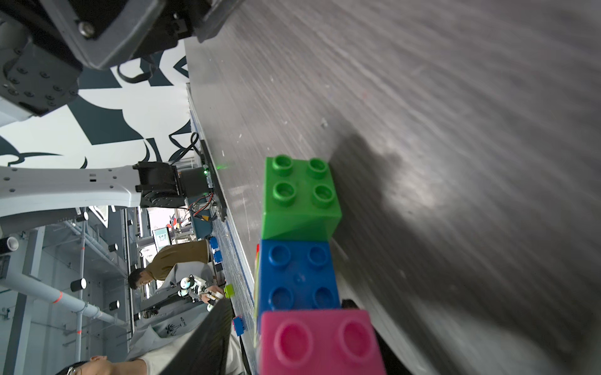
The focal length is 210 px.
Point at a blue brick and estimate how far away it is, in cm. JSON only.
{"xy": [297, 279], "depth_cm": 8.2}
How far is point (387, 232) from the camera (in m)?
0.084
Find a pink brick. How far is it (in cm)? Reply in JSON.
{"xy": [328, 344], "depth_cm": 5.5}
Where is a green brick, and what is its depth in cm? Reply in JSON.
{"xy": [301, 206], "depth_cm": 8.5}
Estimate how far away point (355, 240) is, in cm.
10.3
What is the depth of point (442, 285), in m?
0.068
